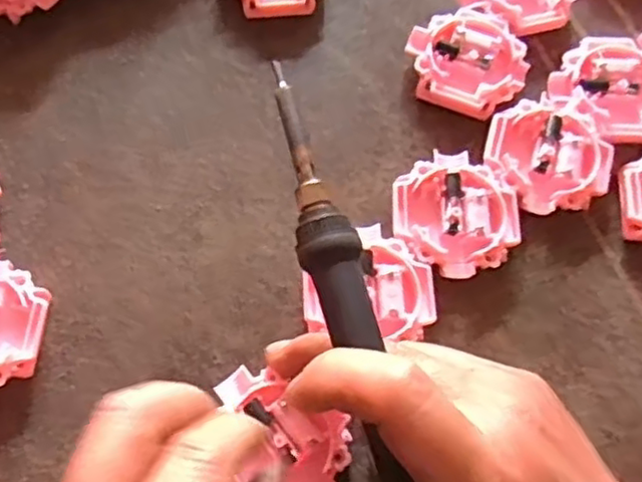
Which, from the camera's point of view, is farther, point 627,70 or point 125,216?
point 627,70

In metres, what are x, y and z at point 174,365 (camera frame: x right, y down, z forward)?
(-0.060, 0.050, 0.274)

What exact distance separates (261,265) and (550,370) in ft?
0.408

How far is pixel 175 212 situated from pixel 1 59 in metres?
0.121

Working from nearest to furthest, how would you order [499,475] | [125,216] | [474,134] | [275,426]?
1. [499,475]
2. [275,426]
3. [125,216]
4. [474,134]

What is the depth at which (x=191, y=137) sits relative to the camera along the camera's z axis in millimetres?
309

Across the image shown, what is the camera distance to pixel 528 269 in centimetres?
30.9

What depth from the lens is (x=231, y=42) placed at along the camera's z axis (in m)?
0.330

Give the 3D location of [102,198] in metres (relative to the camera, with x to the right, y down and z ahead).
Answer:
(-0.098, -0.019, 0.293)

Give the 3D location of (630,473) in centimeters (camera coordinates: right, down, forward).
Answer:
(11.7, 8.8, 28.6)

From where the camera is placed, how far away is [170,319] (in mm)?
281

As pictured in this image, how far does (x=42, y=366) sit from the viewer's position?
268 millimetres

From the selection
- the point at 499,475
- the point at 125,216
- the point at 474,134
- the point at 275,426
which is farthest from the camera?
the point at 474,134

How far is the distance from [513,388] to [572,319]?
83 mm

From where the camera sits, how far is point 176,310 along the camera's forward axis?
0.282 meters

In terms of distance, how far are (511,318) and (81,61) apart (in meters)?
0.229

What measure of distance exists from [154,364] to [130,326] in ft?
0.062

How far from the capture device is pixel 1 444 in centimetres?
25.8

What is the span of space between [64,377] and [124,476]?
91 mm

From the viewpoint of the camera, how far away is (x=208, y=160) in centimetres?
30.7

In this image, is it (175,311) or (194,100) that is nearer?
(175,311)

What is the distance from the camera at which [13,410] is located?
0.261 m
